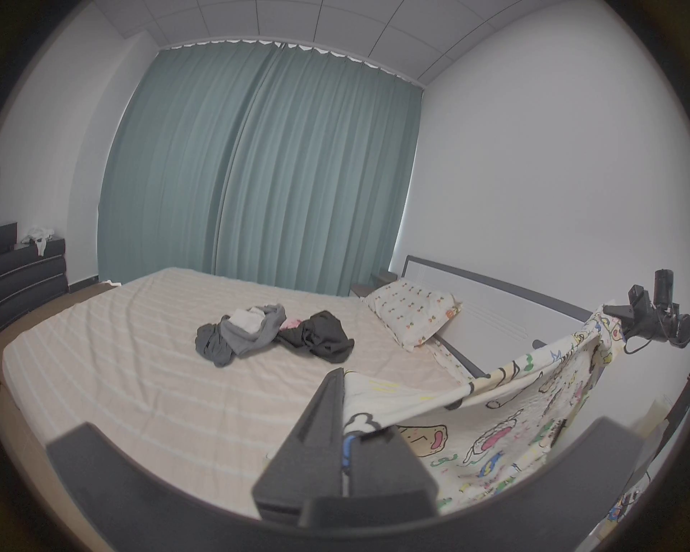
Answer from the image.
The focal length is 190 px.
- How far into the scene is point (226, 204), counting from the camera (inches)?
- 53.9 inches
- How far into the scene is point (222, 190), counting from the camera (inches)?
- 52.3 inches
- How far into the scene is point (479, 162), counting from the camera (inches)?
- 35.2 inches
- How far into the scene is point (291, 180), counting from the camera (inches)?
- 58.0 inches
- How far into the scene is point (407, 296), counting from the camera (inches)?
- 47.8 inches
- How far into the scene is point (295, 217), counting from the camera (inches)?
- 61.4 inches
